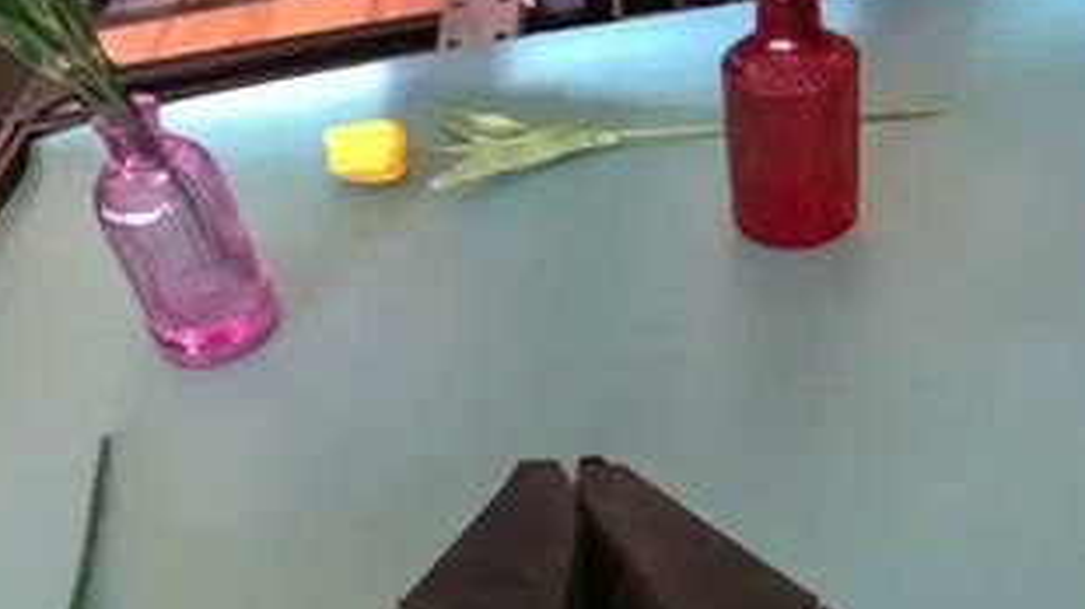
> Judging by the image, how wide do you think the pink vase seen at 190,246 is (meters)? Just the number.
0.058
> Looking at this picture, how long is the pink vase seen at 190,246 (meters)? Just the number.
0.124
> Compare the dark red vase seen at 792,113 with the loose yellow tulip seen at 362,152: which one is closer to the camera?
dark red vase
